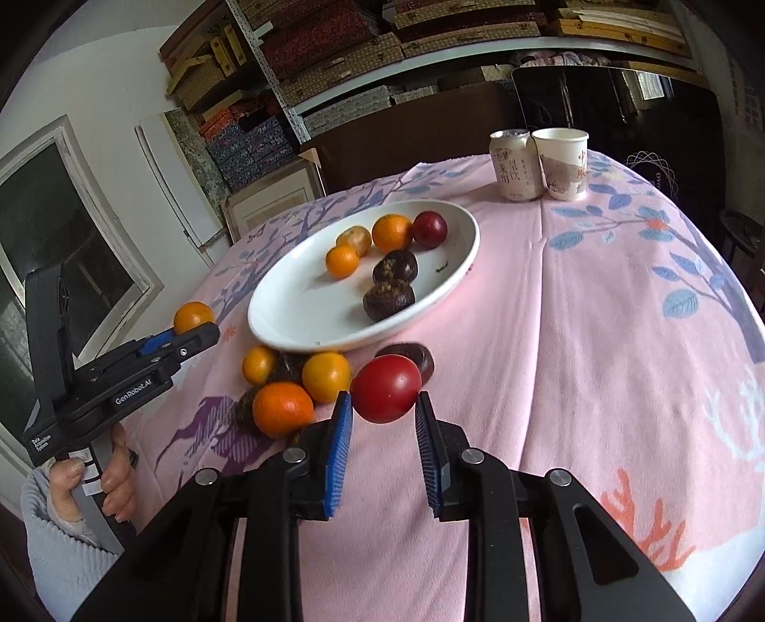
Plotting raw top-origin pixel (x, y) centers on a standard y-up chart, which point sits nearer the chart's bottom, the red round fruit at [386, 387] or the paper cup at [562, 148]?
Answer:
the paper cup
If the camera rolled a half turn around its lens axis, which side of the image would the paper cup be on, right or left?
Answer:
left
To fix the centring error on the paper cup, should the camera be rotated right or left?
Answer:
right
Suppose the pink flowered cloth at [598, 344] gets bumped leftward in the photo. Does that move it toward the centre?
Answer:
yes
